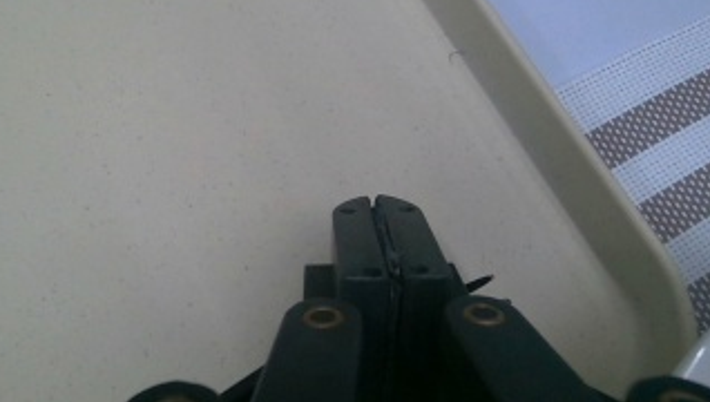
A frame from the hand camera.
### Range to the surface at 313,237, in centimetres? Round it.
12 cm.

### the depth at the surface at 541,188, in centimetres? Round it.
13 cm.

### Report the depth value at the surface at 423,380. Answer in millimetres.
79 mm.

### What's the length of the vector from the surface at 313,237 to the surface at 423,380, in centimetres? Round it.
5 cm.

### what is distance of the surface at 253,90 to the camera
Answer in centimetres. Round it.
13 cm.

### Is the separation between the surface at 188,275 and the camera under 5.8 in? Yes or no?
Yes.

